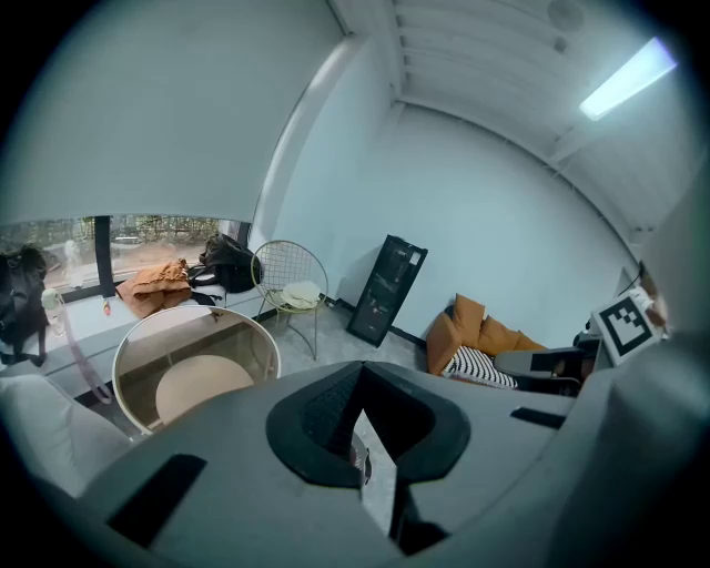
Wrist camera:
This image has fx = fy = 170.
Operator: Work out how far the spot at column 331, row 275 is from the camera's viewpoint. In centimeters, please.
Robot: I'd estimate 198.1 centimeters.
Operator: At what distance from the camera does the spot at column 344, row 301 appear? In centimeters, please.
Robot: About 206.1 centimeters.
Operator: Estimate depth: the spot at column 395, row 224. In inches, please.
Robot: Somewhere near 68.2 inches.
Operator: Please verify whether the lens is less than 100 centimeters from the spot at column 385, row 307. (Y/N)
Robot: N
